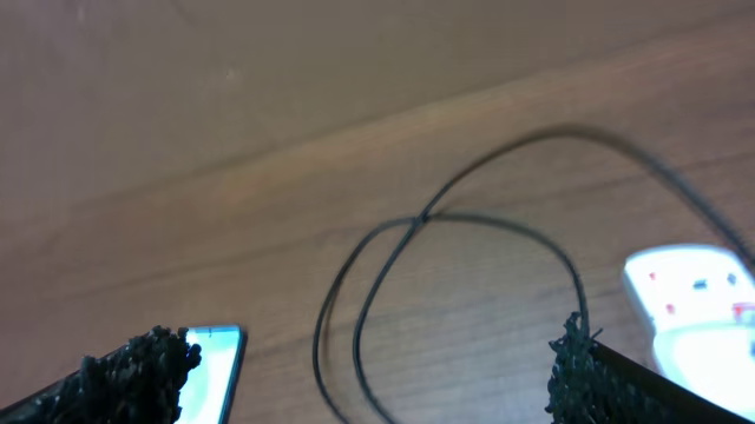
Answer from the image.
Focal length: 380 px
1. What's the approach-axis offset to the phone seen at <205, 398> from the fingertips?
15.8 centimetres
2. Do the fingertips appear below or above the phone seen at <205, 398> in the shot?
above
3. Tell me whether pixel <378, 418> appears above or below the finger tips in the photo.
below
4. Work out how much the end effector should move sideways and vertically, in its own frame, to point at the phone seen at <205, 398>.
14.6 centimetres to the left, 21.4 centimetres down
